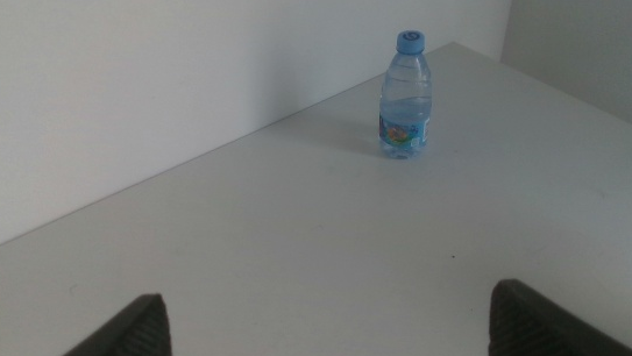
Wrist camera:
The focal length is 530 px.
In the comparison between the point at (x=606, y=232) and the point at (x=533, y=102), the closer to the camera is the point at (x=606, y=232).
Of the point at (x=603, y=175) and the point at (x=589, y=13), the more distant from the viewpoint is the point at (x=589, y=13).
The camera depth at the point at (x=29, y=329) is 22 inches.
The image puts the point at (x=21, y=300) at a depth of 23 inches.
